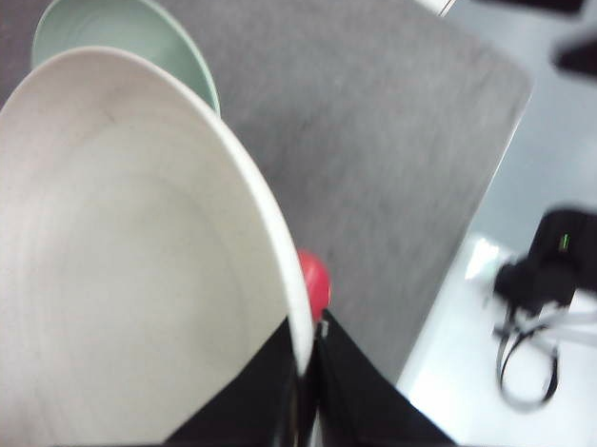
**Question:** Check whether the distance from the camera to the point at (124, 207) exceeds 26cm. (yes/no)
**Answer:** no

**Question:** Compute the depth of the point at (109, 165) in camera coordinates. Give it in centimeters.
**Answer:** 18cm

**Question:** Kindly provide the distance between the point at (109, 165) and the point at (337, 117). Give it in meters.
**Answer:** 0.44m

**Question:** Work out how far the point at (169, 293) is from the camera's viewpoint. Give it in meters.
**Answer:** 0.17m

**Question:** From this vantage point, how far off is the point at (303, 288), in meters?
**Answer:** 0.10m

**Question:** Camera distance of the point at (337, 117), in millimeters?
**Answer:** 581mm

